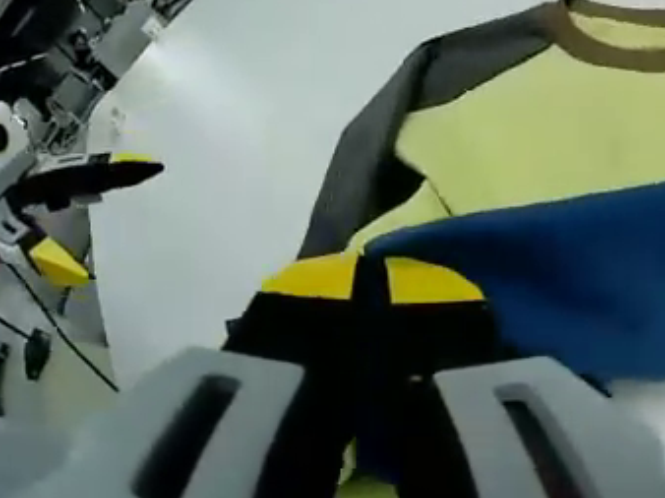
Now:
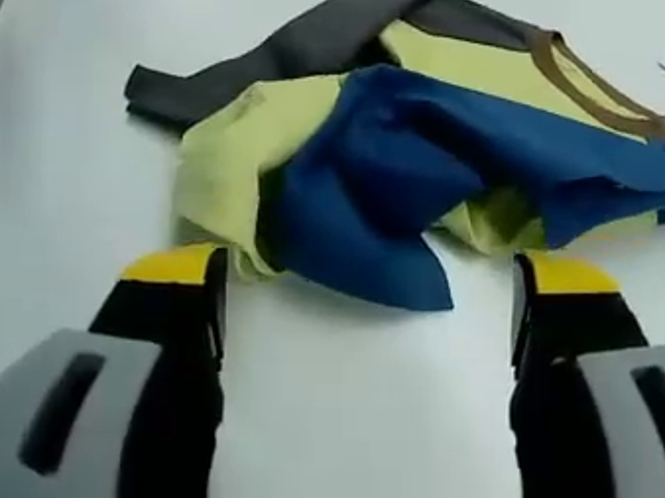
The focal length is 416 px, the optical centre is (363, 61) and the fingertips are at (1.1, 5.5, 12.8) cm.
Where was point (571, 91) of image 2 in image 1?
[619, 57]
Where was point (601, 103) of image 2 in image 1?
[657, 44]
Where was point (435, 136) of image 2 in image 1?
[486, 265]
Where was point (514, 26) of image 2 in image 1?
[523, 23]
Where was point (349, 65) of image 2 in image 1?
[369, 215]
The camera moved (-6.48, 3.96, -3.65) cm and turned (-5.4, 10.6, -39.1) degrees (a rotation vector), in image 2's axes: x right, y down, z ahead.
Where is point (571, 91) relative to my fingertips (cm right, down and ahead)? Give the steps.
In image 1: (619, 57)
Lens distortion: large, but it mostly cancels out here
With the camera's turn undone = (619, 57) rotated by (5.4, -10.6, 39.1) degrees = (489, 146)
Disparity in x = 489 - 571 = -82 px
Pixels from centre = 489 - 363 = 126 px
Depth = (focal length * move right - pixels from centre * move ahead) / disparity = (416 * (-6.48) - 126 * (-3.65)) / (-82) = (-2695.68 - (-459.9)) / (-82) = -2235.78 / (-82) = 27.3 cm
Right of the camera ≈ 15.0 cm
Down from the camera ≈ 2.2 cm
From the fingertips = (right, down, depth) - fingertips = (15.0, 2.2, 27.3) - (1.1, 5.5, 12.8) = (13.9, -3.3, 14.5) cm
Between the fingers? no
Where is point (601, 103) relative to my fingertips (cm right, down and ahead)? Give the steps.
In image 1: (657, 44)
Lens distortion: large, but it mostly cancels out here
With the camera's turn undone = (657, 44) rotated by (5.4, -10.6, 39.1) degrees = (521, 157)
Disparity in x = 521 - 601 = -80 px
Pixels from centre = 521 - 363 = 158 px
Depth = (focal length * move right - pixels from centre * move ahead) / disparity = (416 * (-6.48) - 158 * (-3.65)) / (-80) = (-2695.68 - (-576.7)) / (-80) = -2118.98 / (-80) = 26.5 cm
Right of the camera ≈ 17.2 cm
Down from the camera ≈ 3.0 cm
From the fingertips = (right, down, depth) - fingertips = (17.2, 3.0, 26.5) - (1.1, 5.5, 12.8) = (16.1, -2.5, 13.7) cm
Between the fingers? no
